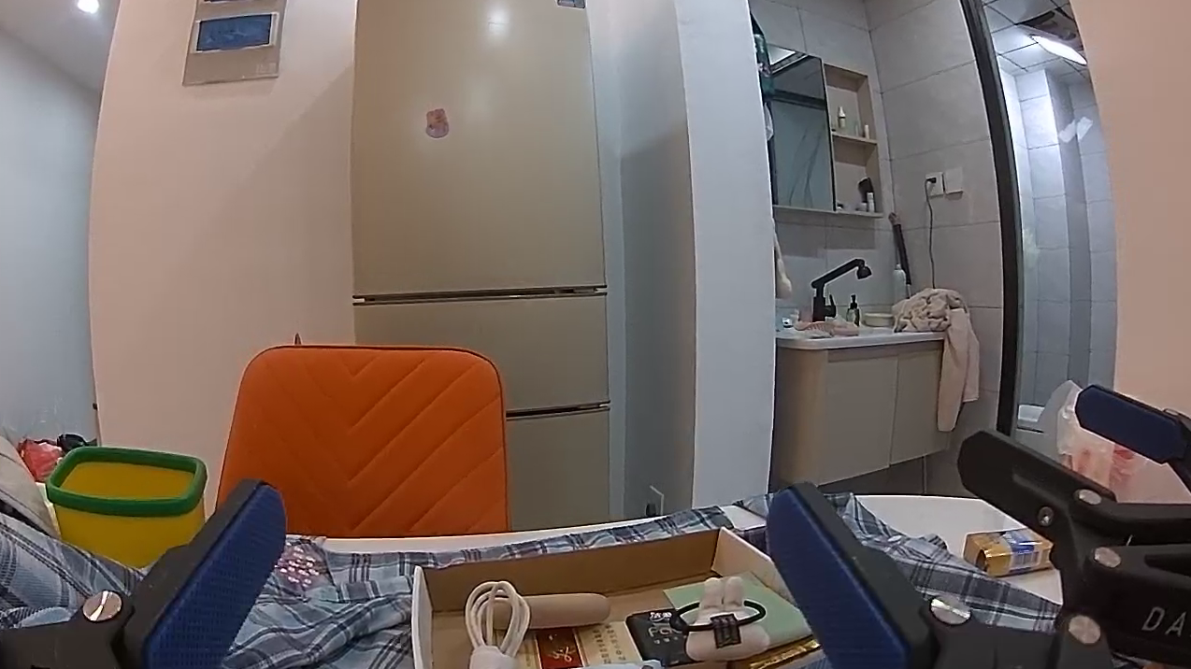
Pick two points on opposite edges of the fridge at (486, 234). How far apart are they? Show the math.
Actual size ≈ 51.5 cm
Opposite edges: (354, 238), (601, 231)
Size in pixels = √((601 - 354)² + (238 - 231)²) = 247 px
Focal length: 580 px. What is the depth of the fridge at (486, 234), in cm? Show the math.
Depth = focal length × actual size / size in pixels = 580 × 51.5 / 247 = 120.9 cm
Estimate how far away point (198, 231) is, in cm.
150.8
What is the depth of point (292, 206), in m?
1.562
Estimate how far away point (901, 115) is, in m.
1.876
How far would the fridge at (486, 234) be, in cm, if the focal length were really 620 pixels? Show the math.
Depth = focal length × actual size / size in pixels = 620 × 51.5 / 247 = 129.3 cm
